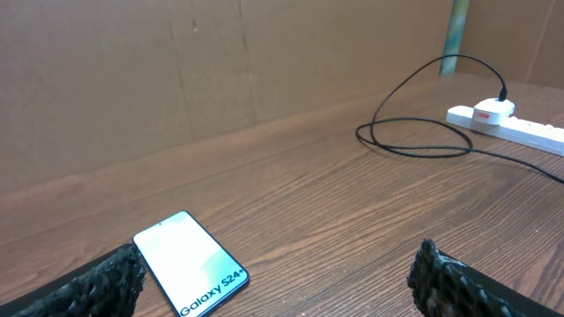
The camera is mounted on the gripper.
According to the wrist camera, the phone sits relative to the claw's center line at 16.0 centimeters down.
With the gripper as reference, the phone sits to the left.
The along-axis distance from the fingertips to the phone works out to 13.7 centimeters.
